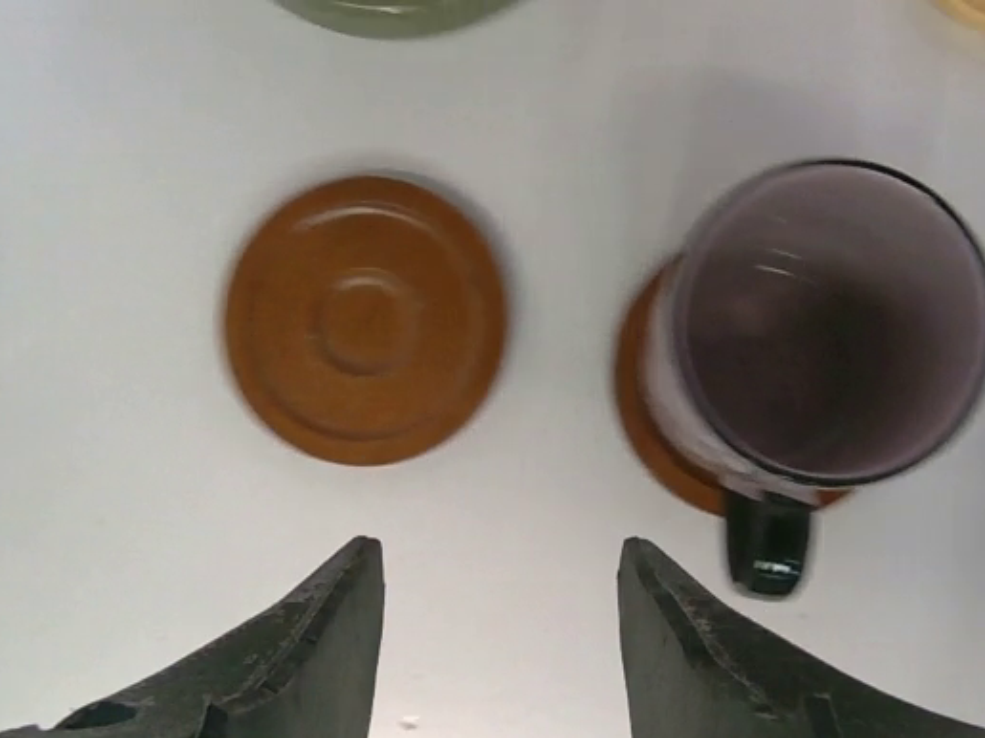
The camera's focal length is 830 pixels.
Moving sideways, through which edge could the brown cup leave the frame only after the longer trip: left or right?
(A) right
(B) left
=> (B) left
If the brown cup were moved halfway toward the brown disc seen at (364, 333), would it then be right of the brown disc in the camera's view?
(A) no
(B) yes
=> (B) yes
